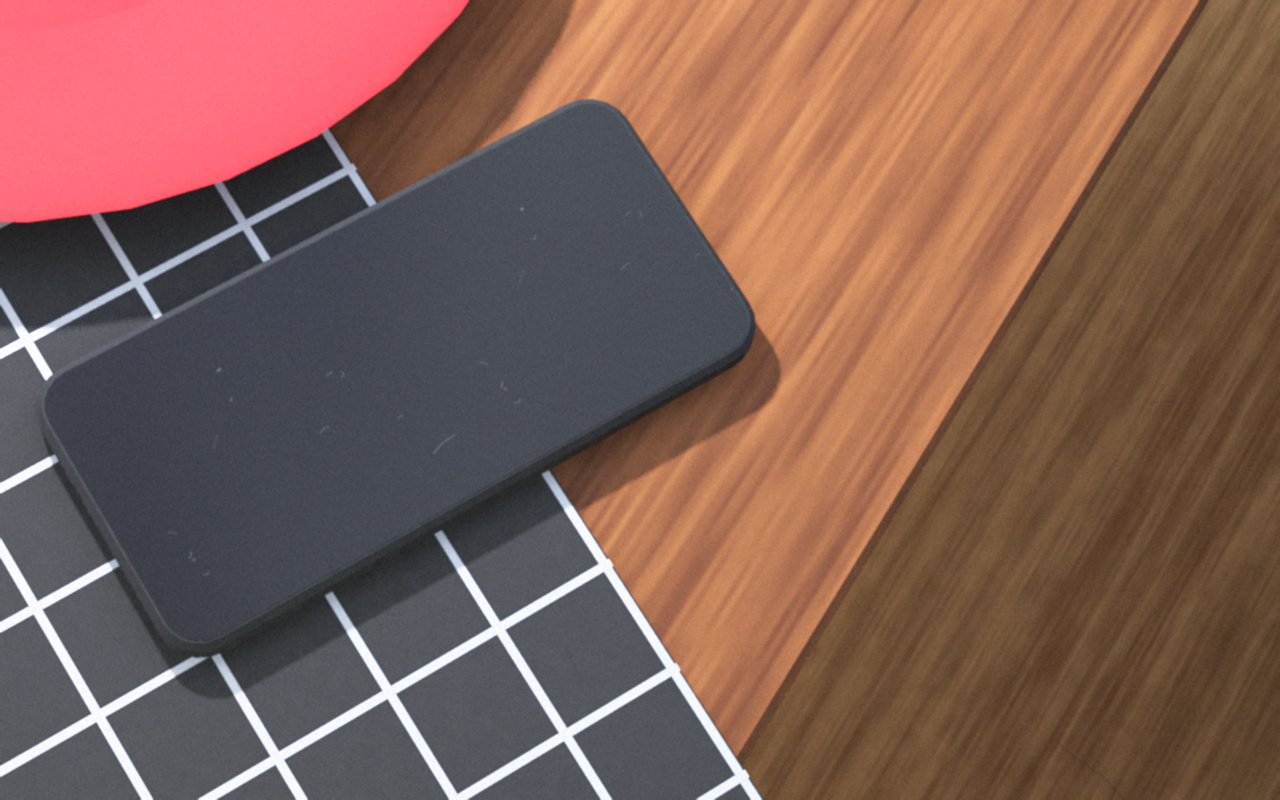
The distance between the lens and the phone at (x=392, y=375) is 605 mm.
The z-distance from the camera to the spot at (x=68, y=457) is 593 mm.
The depth of the spot at (x=967, y=160) is 647 mm.
The camera's distance to the spot at (x=934, y=597) is greater than its distance to the spot at (x=518, y=419) by 663 mm.
The range from the camera to the spot at (x=33, y=552) is 593 mm.
The spot at (x=324, y=323) appears at a camera distance of 608 mm.
The camera's distance to the spot at (x=383, y=114) comes out to 637 mm.
